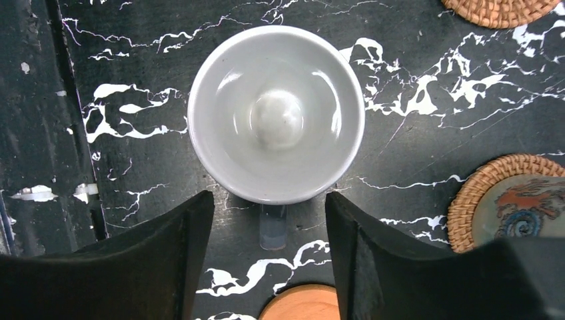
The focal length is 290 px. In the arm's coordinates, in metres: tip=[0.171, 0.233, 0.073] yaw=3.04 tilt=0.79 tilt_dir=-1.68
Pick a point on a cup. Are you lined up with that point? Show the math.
Cup: pixel (264, 75)
Going straight down, the gripper lands at: (267, 197)
Gap right in the picture ~ 0.000 m
Gap up in the picture ~ 0.055 m
Picture right, in the arm's axes = (cos(yaw), sin(yaw)) = (cos(3.04), sin(3.04)) = (-0.995, 0.101)
Picture up, in the arm's axes = (-sin(yaw), cos(yaw)) = (-0.101, -0.995)
Move = gap right * picture right + gap up * picture up = 0.000 * (-0.995, 0.101) + 0.055 * (-0.101, -0.995) = (-0.006, -0.055) m
Target = tip + move = (0.171, 0.233) + (-0.006, -0.055) = (0.165, 0.178) m
Length of the move = sqrt((-0.006)**2 + (-0.055)**2) = 0.055 m
Lined up (within 0.02 m)? 0.055 >= 0.02, so no
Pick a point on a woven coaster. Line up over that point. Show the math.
Woven coaster: pixel (512, 165)
Going straight down, the gripper lands at: (267, 197)
Gap right in the picture ~ 0.174 m
Gap up in the picture ~ 0.010 m
Picture right, in the arm's axes = (cos(yaw), sin(yaw)) = (cos(3.04), sin(3.04)) = (-0.995, 0.101)
Picture up, in the arm's axes = (-sin(yaw), cos(yaw)) = (-0.101, -0.995)
Move = gap right * picture right + gap up * picture up = 0.174 * (-0.995, 0.101) + 0.010 * (-0.101, -0.995) = (-0.174, 0.008) m
Target = tip + move = (0.171, 0.233) + (-0.174, 0.008) = (-0.003, 0.241) m
Length of the move = sqrt((-0.174)**2 + 0.008**2) = 0.174 m
Lined up already (within 0.02 m)? 0.174 >= 0.02, so no
